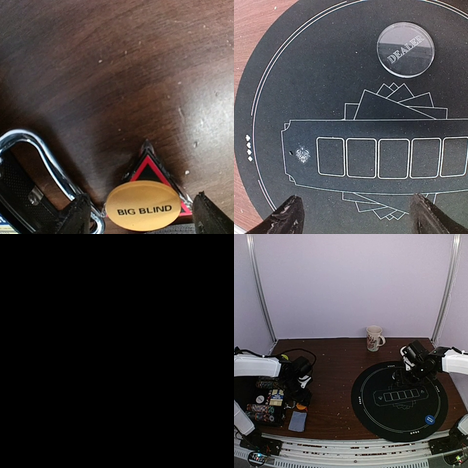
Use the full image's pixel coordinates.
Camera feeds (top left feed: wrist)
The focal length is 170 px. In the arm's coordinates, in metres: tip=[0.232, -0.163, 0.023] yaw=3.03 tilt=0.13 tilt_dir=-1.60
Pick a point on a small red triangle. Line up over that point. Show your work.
Small red triangle: pixel (147, 166)
Spot straight below the gripper: (141, 202)
Gap right in the image ≈ 0.003 m
Gap up in the image ≈ 0.025 m
Image right, in the arm's axes = (cos(yaw), sin(yaw)) = (cos(3.03), sin(3.03)) = (-0.994, 0.111)
Image up, in the arm's axes = (-sin(yaw), cos(yaw)) = (-0.111, -0.994)
Move = gap right * image right + gap up * image up = 0.003 * (-0.994, 0.111) + 0.025 * (-0.111, -0.994) = (-0.006, -0.025) m
Goal = tip + move = (0.232, -0.163) + (-0.006, -0.025) = (0.226, -0.188) m
Distance to move = sqrt((-0.006)^2 + (-0.025)^2) = 0.026 m
Lined up before moving (within 0.02 m)? 0.026 >= 0.02, so no
